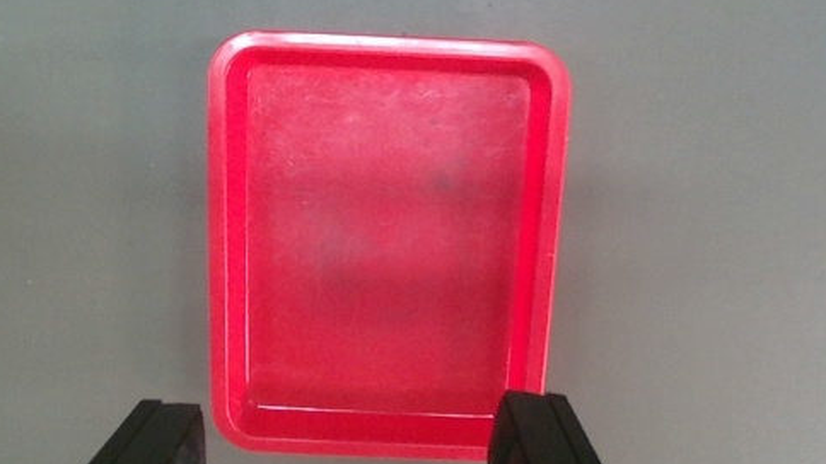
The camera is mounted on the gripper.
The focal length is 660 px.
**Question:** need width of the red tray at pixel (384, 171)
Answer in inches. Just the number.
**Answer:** 10.4

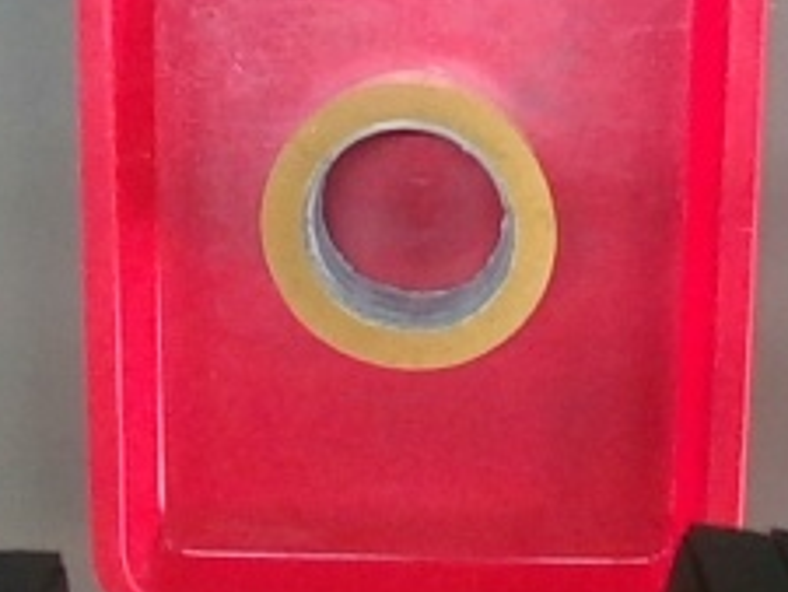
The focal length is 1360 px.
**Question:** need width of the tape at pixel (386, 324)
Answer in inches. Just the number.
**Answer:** 4.2

